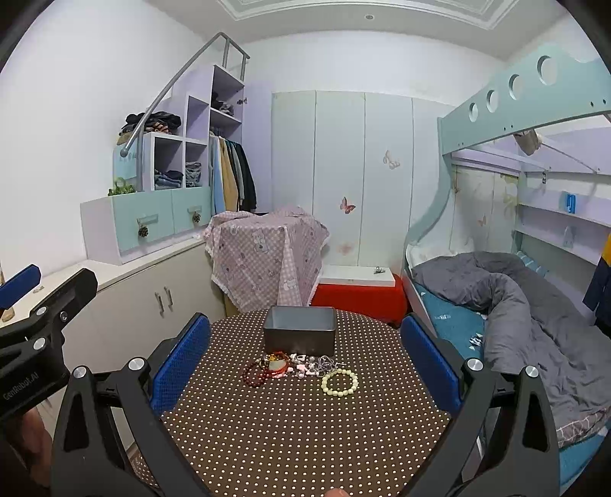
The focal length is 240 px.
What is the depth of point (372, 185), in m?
1.74
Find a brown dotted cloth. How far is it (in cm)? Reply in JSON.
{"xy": [298, 431], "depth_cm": 26.7}
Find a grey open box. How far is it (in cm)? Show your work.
Pixel: (300, 331)
Edge pixels: (263, 329), (335, 332)
Size in the image = √((335 - 263)² + (332 - 329)²) = 72 px
Physical size ≈ 13.9 cm
Depth = focal length × physical size / size in the image = 240 × 13.9 / 72 = 46.3 cm
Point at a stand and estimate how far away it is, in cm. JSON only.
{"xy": [267, 255], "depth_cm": 124.2}
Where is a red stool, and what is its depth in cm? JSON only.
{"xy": [358, 294], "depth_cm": 160.8}
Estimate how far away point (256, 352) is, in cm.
45.5
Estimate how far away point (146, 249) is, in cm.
91.3
